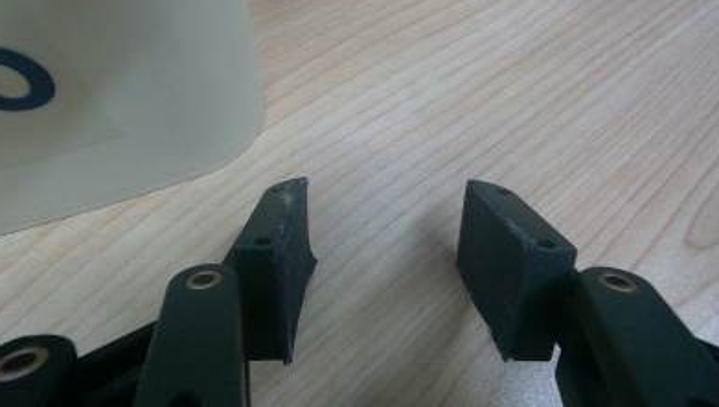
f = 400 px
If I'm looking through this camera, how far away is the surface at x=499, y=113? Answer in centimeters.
13.7
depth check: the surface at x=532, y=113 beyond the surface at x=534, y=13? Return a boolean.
false
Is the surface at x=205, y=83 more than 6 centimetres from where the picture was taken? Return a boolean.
true
